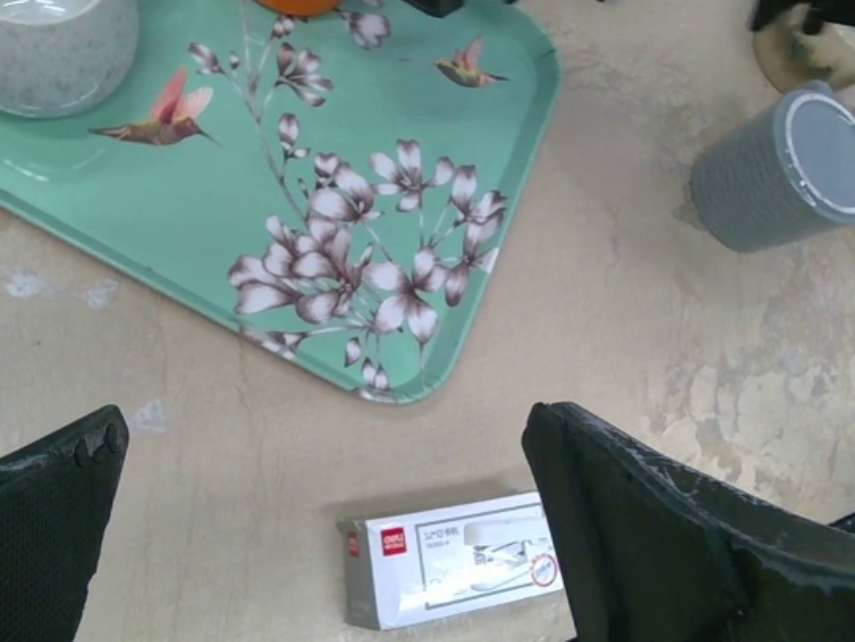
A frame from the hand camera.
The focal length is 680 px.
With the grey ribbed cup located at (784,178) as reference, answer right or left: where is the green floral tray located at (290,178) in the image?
left

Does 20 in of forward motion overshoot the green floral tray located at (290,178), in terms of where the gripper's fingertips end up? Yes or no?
yes

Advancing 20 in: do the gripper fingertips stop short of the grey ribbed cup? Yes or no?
no

